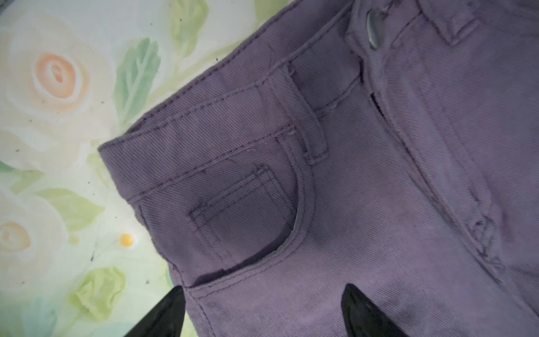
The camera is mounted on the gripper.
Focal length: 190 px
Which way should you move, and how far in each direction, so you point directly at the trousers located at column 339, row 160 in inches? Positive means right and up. (1.8, 1.7)
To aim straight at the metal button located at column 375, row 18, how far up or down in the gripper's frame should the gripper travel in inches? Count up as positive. 4.5
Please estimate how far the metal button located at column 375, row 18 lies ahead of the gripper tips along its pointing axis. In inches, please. 2.6
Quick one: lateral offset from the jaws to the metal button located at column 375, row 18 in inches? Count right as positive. 2.3
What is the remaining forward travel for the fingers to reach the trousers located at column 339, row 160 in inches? 1.7
